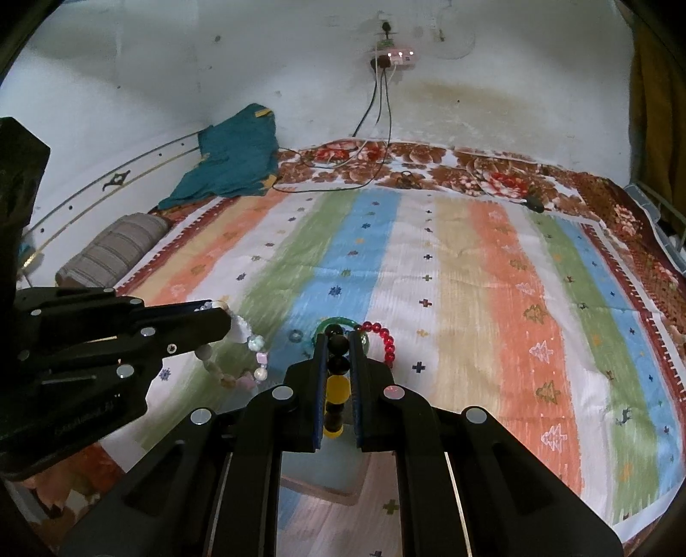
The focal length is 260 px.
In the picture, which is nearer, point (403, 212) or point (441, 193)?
point (403, 212)

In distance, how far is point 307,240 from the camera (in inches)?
21.87

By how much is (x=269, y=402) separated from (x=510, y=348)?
347 mm

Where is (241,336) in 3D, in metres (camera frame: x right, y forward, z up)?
(-0.056, 0.138, -0.032)

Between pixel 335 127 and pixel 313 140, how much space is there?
0.123m

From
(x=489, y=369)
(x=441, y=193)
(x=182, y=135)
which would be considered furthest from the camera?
(x=182, y=135)

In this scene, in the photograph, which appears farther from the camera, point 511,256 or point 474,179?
point 474,179

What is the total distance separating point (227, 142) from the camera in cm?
97.0

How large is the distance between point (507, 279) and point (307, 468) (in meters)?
0.425

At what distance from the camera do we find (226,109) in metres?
1.015

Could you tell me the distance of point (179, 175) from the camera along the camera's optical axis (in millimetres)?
981

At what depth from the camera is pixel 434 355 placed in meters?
0.311

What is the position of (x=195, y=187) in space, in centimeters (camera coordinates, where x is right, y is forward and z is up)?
(-54.3, 82.3, 34.1)

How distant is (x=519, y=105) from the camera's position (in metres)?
0.663

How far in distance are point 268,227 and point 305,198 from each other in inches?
7.01

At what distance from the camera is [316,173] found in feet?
2.920

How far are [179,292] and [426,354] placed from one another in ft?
1.496

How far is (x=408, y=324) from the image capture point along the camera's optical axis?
35.7 cm

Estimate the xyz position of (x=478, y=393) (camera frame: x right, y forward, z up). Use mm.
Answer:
(160, 261, -134)

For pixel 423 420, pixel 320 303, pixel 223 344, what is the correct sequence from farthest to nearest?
1. pixel 320 303
2. pixel 223 344
3. pixel 423 420

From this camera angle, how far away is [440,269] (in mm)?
441

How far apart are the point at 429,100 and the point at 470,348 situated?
3.020ft

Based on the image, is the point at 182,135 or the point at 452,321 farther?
the point at 182,135
